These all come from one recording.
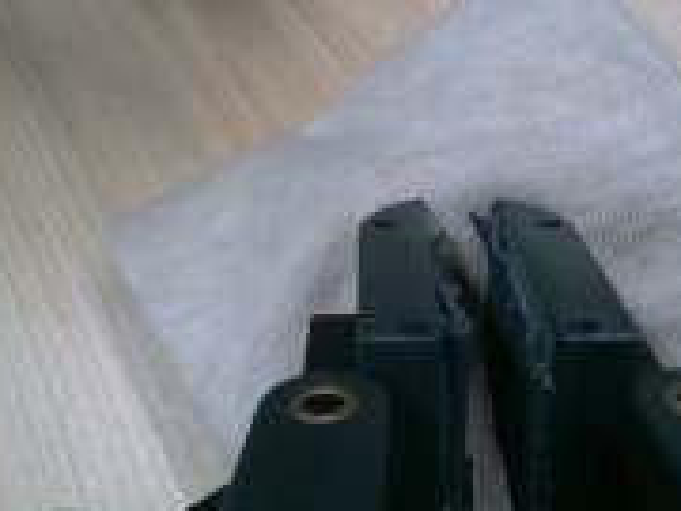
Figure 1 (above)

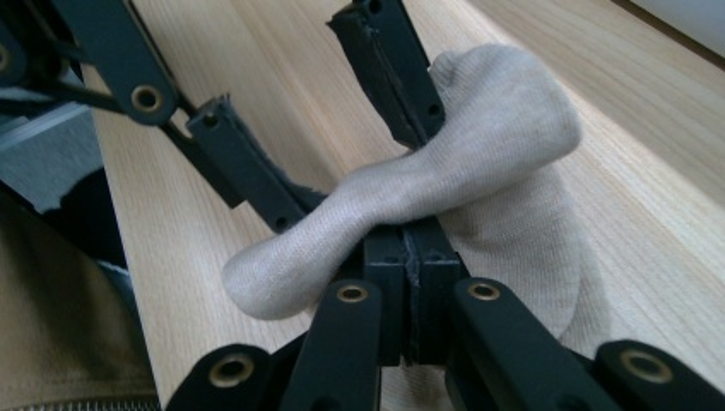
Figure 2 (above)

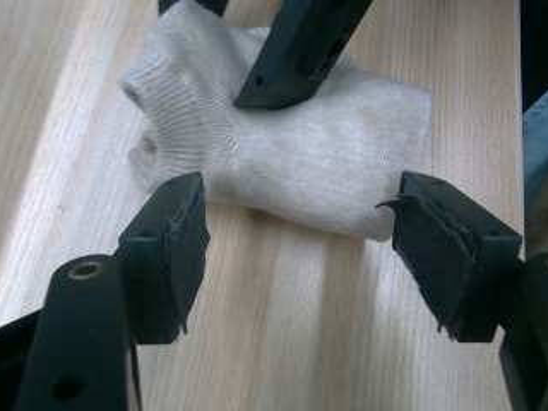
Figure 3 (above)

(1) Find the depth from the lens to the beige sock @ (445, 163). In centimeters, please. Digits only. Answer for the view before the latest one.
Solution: 7.5
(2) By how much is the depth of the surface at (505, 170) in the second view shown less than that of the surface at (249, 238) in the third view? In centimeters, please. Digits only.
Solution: 5.3
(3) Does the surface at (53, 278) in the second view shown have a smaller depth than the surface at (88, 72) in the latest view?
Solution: no
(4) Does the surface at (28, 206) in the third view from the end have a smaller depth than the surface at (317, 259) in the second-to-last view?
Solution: no
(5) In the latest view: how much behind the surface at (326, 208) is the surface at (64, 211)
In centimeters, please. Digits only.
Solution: 2.3
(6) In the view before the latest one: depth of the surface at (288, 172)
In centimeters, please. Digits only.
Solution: 14.2
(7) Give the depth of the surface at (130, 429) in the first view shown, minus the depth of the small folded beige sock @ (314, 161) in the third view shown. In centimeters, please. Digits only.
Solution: 3.0
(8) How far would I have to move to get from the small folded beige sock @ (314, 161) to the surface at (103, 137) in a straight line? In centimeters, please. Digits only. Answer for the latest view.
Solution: 8.1
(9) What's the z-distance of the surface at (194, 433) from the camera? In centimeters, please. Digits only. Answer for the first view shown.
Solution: 13.3
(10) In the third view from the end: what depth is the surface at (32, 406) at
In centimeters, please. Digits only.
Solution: 14.1
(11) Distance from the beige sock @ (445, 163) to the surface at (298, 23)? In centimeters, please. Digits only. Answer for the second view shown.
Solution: 14.1
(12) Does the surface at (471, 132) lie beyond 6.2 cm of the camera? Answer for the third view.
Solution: yes
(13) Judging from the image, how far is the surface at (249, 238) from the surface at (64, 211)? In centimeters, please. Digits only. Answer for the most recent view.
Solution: 6.5
